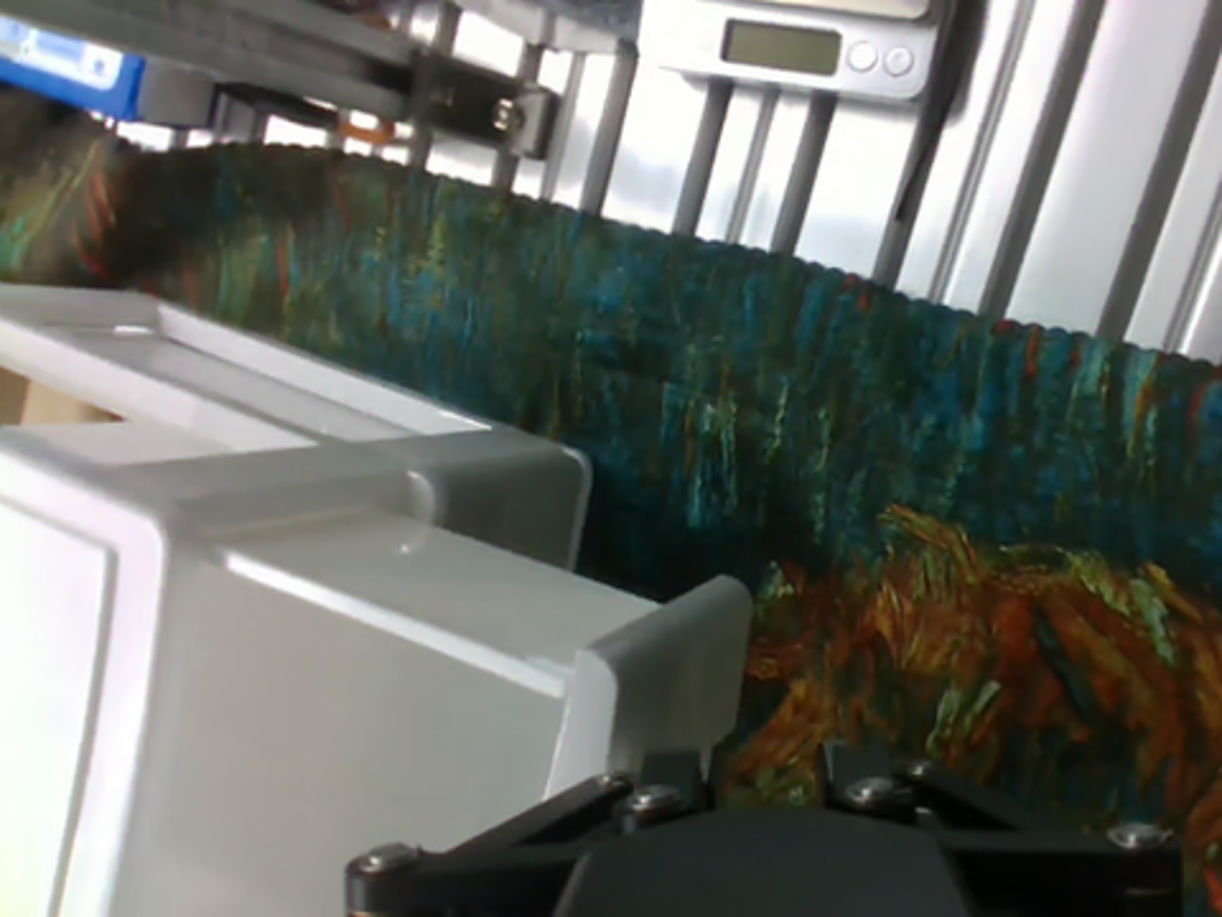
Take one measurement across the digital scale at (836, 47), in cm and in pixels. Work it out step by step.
Real span ≈ 10.5 cm
Edges: (642, 50), (935, 50)
Span in pixels = 935 − 642 = 293 px
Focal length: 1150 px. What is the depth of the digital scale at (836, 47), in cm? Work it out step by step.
Distance = focal length × real span ÷ span in pixels = 1150 × 10.5 ÷ 293 = 41.2 cm
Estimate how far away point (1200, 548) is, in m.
0.375
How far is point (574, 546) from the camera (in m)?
0.446
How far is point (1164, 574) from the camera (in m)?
0.379
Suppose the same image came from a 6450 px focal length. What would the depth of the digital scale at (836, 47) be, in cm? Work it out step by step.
Distance = focal length × real span ÷ span in pixels = 6450 × 10.5 ÷ 293 = 231.1 cm
